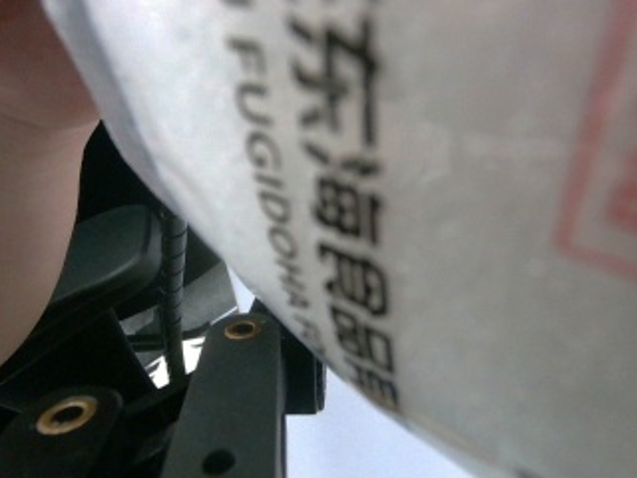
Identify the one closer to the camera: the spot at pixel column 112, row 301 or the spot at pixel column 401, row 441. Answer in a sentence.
The spot at pixel column 401, row 441 sits closer.
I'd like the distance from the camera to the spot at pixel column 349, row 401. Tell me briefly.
Depth: 22.6 cm.
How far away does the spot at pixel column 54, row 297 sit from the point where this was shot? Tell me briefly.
Approximately 24.2 cm.
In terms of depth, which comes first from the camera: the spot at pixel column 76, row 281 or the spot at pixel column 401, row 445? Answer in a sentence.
The spot at pixel column 401, row 445 is nearer the lens.
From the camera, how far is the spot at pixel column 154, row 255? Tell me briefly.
Looks like 25.3 cm.
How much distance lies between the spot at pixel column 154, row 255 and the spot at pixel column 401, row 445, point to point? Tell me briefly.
About 16.6 cm, straight-line.
